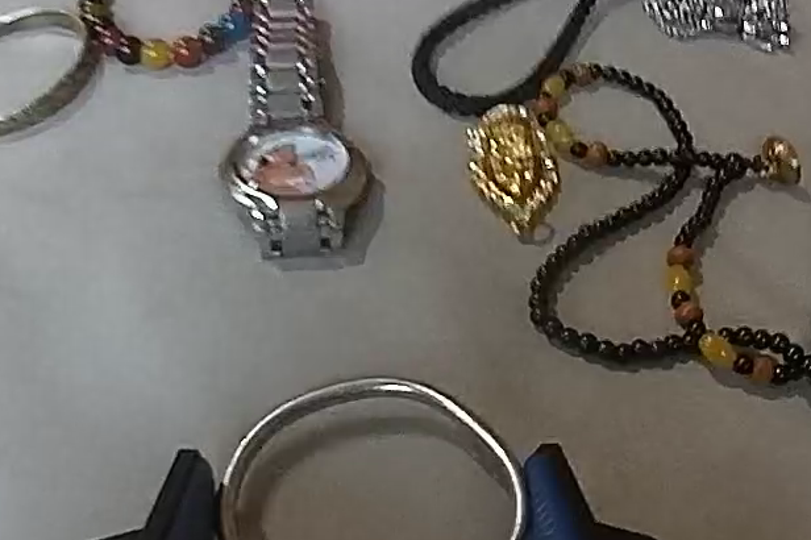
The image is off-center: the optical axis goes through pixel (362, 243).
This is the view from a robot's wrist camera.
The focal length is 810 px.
**Give the wristwatch's coordinates in the camera frame, in meters, with axes x right, y down, z forward.**
(-0.014, -0.016, 0.166)

**Provide the 3D position vector of the gold pendant in the camera's frame, axes x right, y down, z forward, in meters.**
(0.031, -0.022, 0.174)

